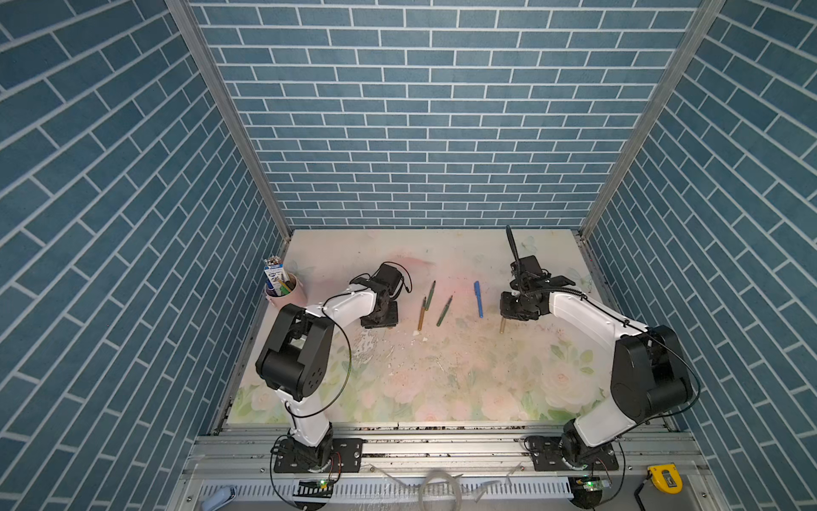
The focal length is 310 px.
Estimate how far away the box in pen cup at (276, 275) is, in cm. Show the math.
Edge pixels: (269, 256), (283, 294)
True span: about 11.6 cm
Apparent span = sqrt((283 - 269)^2 + (294 - 256)^2) = 40 px
Depth = focal length * true span / apparent span = 310 * 11.6 / 40 = 89.9 cm
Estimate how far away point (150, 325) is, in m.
0.641
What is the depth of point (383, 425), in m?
0.823
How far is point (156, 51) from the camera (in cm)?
66.2
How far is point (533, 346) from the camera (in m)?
0.936
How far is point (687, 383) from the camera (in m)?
0.470
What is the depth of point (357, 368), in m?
0.893
